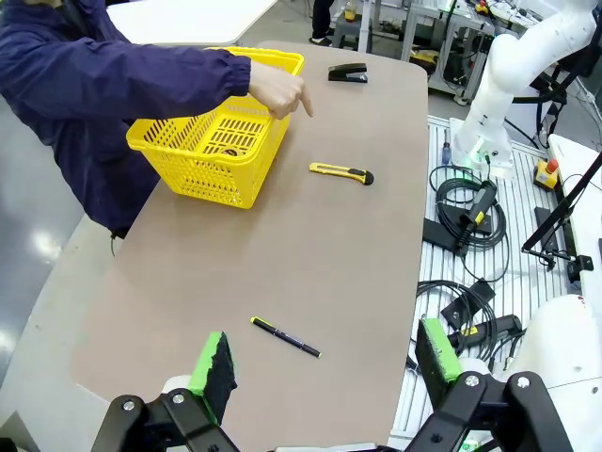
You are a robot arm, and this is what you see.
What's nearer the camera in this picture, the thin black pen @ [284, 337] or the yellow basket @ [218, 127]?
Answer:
the thin black pen
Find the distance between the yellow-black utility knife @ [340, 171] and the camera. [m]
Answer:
about 0.745 meters
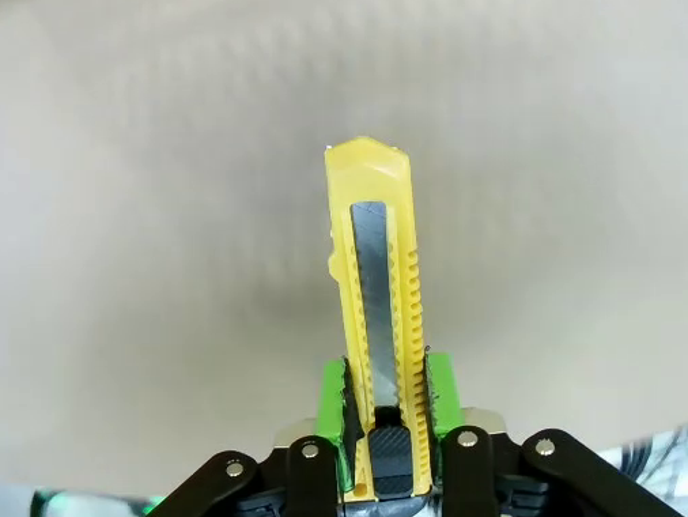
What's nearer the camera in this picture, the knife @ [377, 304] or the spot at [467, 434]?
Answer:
the spot at [467, 434]
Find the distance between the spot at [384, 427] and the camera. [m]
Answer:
about 0.142 meters
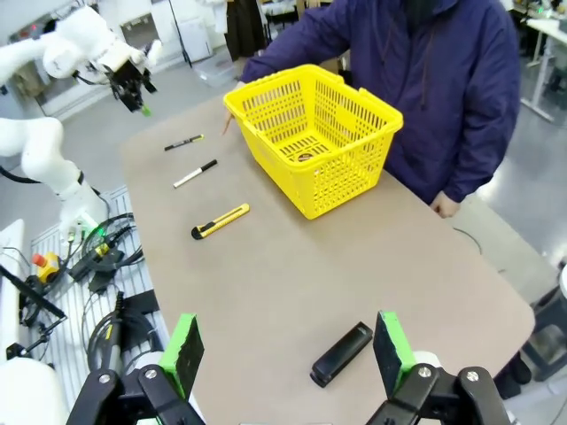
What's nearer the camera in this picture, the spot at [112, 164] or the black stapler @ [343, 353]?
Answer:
the black stapler @ [343, 353]
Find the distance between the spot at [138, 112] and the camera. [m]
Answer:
about 3.081 meters
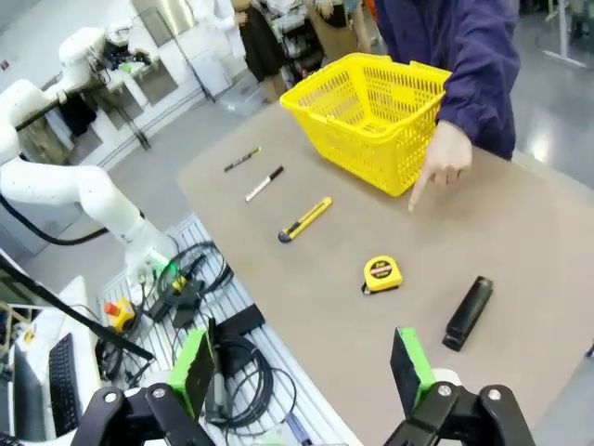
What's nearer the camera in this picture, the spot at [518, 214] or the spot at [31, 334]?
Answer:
the spot at [518, 214]
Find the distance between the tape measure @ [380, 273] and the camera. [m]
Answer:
about 0.559 meters
